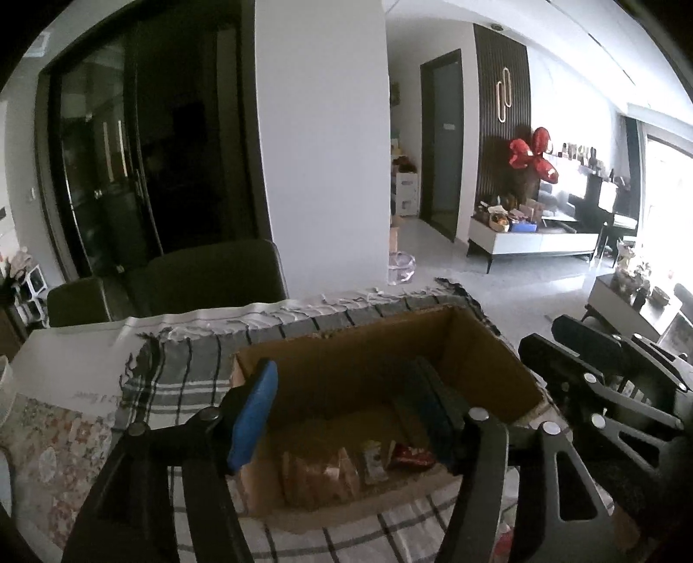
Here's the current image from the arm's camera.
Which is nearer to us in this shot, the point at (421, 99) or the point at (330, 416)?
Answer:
the point at (330, 416)
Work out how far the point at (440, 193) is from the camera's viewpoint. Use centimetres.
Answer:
286.9cm
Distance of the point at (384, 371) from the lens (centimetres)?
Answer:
28.9cm
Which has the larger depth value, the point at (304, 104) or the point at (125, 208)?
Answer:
the point at (125, 208)
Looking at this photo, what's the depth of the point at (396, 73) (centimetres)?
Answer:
283.6cm
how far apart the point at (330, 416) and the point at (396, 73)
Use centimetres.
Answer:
428.5cm
